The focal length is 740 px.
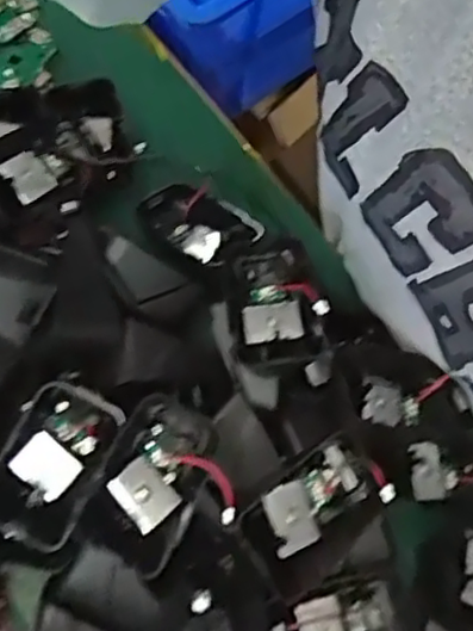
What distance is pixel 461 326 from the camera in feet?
0.987

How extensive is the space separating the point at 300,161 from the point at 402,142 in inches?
14.28

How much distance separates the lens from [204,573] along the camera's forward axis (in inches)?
14.31

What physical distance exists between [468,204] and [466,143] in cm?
2.5

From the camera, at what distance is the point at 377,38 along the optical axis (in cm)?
26.0

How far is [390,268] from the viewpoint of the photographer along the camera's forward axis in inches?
13.44

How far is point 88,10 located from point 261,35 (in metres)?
0.458

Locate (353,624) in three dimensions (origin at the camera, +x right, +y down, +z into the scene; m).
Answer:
(0.055, 0.142, 0.384)

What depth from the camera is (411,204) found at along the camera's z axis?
293mm

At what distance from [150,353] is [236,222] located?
103 millimetres

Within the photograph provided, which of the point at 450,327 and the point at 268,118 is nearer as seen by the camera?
the point at 450,327

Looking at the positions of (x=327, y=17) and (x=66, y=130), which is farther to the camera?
(x=66, y=130)

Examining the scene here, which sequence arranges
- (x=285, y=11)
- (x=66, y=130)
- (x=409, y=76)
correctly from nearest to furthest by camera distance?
1. (x=409, y=76)
2. (x=66, y=130)
3. (x=285, y=11)

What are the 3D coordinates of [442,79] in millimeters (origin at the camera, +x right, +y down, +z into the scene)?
(68, -78, 237)

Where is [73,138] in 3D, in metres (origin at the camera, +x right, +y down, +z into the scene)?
(-0.094, -0.102, 0.412)

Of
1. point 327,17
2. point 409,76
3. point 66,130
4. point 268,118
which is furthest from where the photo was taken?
point 268,118

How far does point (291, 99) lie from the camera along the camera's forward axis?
35.11 inches

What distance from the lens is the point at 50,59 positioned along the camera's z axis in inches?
18.01

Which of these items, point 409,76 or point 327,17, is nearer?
point 409,76

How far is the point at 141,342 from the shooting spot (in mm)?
368

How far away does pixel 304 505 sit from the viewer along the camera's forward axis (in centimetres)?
36.1

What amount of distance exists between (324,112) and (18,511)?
0.228 meters

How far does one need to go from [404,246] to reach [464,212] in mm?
42
